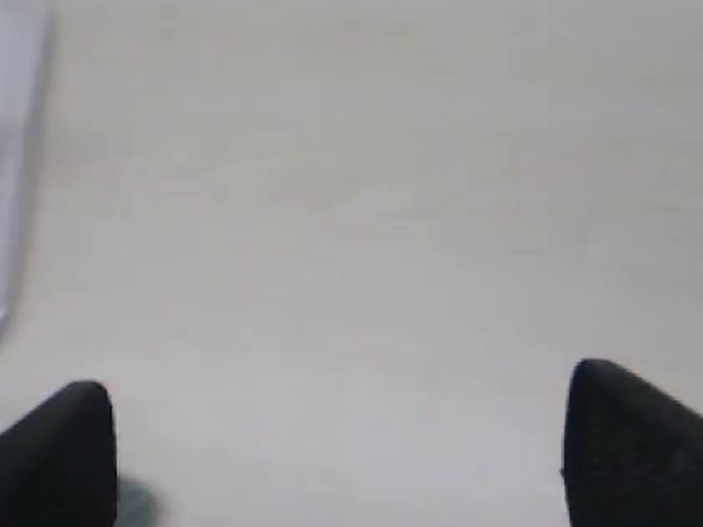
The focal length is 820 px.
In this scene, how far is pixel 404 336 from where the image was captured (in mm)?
336

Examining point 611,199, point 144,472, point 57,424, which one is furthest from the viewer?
point 611,199

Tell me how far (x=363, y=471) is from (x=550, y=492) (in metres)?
0.071

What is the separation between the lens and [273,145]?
0.359m

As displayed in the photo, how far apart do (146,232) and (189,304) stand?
37 mm

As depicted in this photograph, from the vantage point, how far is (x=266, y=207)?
1.148ft

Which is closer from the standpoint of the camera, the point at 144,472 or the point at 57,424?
the point at 57,424

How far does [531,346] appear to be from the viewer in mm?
337

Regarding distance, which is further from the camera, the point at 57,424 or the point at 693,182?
the point at 693,182

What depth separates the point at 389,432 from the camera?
1.061 ft

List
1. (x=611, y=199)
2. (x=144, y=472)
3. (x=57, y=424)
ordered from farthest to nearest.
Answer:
(x=611, y=199) > (x=144, y=472) > (x=57, y=424)

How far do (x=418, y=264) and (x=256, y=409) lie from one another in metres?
0.089

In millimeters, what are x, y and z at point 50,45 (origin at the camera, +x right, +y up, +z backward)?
(-137, 99, -366)

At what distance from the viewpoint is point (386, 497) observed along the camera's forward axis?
31.6 centimetres

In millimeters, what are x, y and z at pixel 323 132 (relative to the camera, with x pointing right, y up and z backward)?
(-13, 58, -362)

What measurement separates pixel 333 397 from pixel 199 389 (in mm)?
53

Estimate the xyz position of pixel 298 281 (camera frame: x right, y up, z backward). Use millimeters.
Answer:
(-22, -7, -341)

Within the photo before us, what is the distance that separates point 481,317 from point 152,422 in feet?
0.453

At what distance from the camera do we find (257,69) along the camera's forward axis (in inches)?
14.57

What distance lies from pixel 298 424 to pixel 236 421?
0.024 meters

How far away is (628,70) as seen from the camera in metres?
0.378

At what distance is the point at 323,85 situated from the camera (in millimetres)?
369
